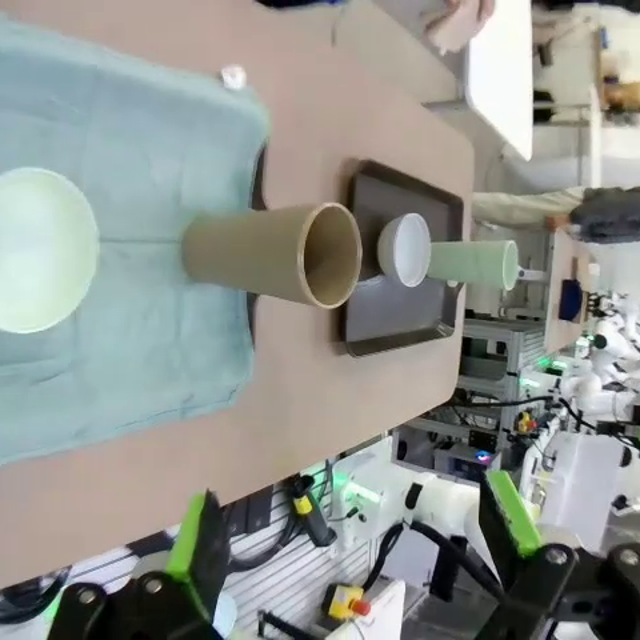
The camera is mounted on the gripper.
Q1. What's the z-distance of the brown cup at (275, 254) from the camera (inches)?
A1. I'd say 14.5 inches.

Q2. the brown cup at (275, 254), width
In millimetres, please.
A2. My estimate is 72 millimetres.

